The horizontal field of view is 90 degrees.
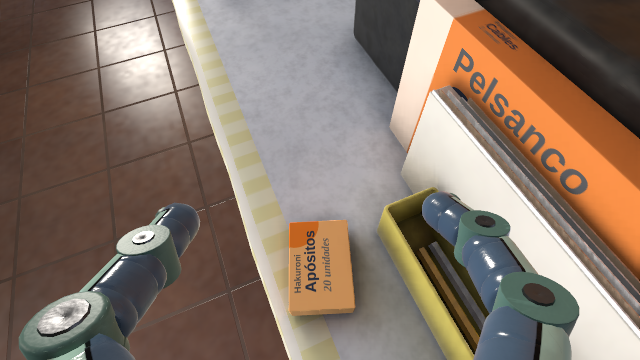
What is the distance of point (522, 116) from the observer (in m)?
0.194

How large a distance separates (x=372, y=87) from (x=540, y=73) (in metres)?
0.229

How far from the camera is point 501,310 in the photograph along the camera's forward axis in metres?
0.054

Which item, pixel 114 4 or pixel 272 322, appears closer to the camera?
pixel 272 322

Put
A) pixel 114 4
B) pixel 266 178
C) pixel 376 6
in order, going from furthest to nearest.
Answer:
1. pixel 114 4
2. pixel 376 6
3. pixel 266 178

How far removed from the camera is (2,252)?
1.165 m

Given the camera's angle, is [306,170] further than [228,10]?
No

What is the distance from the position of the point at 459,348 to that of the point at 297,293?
0.121 metres

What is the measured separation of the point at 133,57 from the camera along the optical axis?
1703 mm

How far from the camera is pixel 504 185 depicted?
0.656 ft

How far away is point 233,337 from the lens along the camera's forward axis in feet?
3.297

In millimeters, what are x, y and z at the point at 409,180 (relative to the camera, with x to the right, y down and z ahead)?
(89, 1, 322)

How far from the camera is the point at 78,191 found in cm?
128.9

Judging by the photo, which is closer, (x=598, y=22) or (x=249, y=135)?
(x=598, y=22)

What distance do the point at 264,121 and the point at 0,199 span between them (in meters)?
1.507

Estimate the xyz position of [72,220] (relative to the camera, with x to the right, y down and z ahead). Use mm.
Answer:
(-938, 153, 1224)

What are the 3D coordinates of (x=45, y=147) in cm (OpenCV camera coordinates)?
(-119.6, -14.2, 140.8)

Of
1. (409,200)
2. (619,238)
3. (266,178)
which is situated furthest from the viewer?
(266,178)

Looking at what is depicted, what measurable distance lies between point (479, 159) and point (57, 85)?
203.5 cm

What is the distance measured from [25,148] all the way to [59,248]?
567 mm

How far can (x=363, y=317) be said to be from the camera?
0.267 metres

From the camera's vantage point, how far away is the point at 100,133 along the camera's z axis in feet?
4.728

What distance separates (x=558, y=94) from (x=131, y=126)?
1.624m
